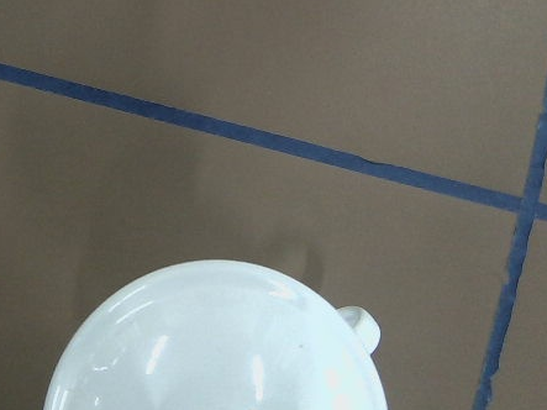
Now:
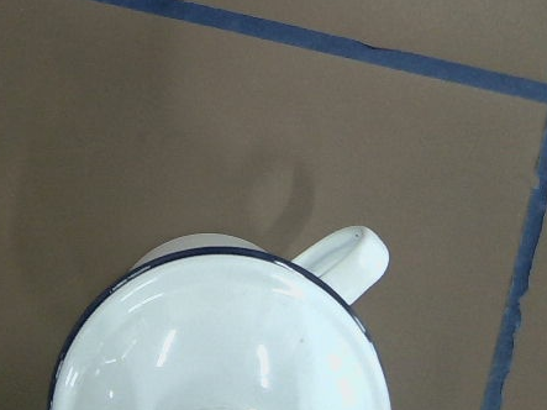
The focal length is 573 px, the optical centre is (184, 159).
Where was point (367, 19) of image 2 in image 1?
[366, 138]
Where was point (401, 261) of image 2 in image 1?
[392, 341]
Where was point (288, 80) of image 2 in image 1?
[300, 187]
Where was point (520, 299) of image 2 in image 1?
[491, 377]
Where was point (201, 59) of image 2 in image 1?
[229, 167]
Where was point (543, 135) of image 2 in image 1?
[513, 239]
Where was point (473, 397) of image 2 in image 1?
out of view
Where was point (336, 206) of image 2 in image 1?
[338, 293]
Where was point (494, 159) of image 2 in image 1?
[471, 258]
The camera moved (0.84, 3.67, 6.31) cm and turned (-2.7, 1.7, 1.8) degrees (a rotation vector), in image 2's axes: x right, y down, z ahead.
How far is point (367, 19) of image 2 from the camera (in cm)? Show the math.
Same point in image 1: (366, 138)
Lens distortion: small
Without the rotation = (366, 138) rotated by (2.7, -1.7, -1.8) degrees = (347, 106)
Shift in y = 106 - 19 = 87 px
Pixels from centre = 106 - 159 = -53 px
Depth = (focal length * move down - pixels from centre * move ahead) / shift = (573 * 3.67 - (-53) * 6.31) / 87 = (2102.91 - (-334.43)) / 87 = 2437.34 / 87 = 28.0 cm
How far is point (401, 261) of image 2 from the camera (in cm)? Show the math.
Same point in image 1: (392, 341)
Lens distortion: small
Without the rotation = (392, 341) rotated by (2.7, -1.7, -1.8) degrees = (375, 304)
Shift in y = 304 - 261 = 43 px
Pixels from centre = 304 - 159 = 145 px
Depth = (focal length * move down - pixels from centre * move ahead) / shift = (573 * 3.67 - 145 * 6.31) / 43 = (2102.91 - 914.95) / 43 = 1187.96 / 43 = 27.6 cm
